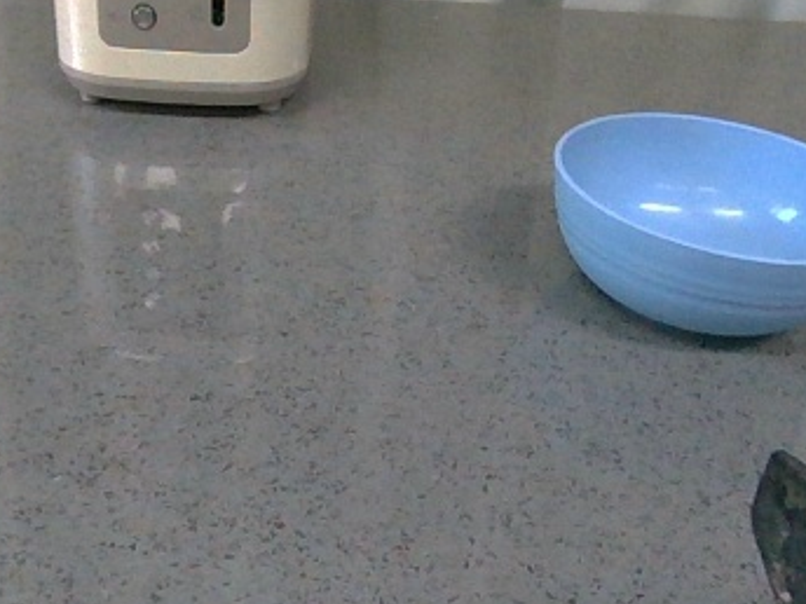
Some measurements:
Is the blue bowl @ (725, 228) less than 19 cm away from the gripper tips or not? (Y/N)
N.
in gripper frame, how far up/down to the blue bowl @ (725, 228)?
Down by 12.1 cm.
